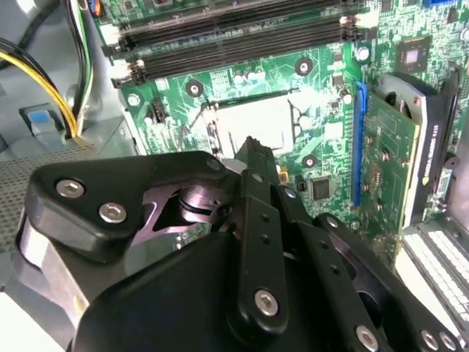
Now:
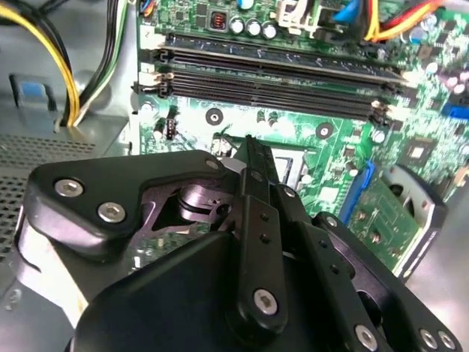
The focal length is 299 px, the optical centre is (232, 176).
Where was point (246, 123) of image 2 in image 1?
[225, 84]
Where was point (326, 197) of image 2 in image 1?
[332, 134]
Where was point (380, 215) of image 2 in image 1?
[384, 131]
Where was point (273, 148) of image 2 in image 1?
[259, 100]
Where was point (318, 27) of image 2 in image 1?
out of view
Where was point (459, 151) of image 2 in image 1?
[461, 39]
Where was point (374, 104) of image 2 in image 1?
[342, 20]
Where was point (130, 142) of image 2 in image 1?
[132, 138]
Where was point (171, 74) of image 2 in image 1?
[140, 61]
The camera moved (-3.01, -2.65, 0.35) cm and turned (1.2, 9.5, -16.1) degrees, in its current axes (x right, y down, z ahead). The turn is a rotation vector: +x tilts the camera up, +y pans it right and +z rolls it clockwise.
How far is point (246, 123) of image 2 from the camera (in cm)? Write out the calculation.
Match in image 1: (225, 84)
Lens distortion: small
Without the rotation = (225, 84) rotated by (-1.2, -9.5, 16.1) degrees = (201, 85)
Parallax in x = 201 - 246 = -45 px
Pixels from centre = 201 - 232 = -31 px
Depth = (focal length · move right - pixels from centre · move ahead) / parallax = (299 · (-3.01) - (-31) · 0.35) / (-45) = (-899.99 - (-10.85)) / (-45) = -889.14 / (-45) = 19.8 cm
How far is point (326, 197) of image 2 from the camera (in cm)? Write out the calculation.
Match in image 1: (332, 134)
Lens distortion: small
Without the rotation = (332, 134) rotated by (-1.2, -9.5, 16.1) degrees = (286, 163)
Parallax in x = 286 - 326 = -40 px
Pixels from centre = 286 - 232 = 54 px
Depth = (focal length · move right - pixels from centre · move ahead) / parallax = (299 · (-3.01) - 54 · 0.35) / (-40) = (-899.99 - 18.9) / (-40) = -918.89 / (-40) = 23.0 cm
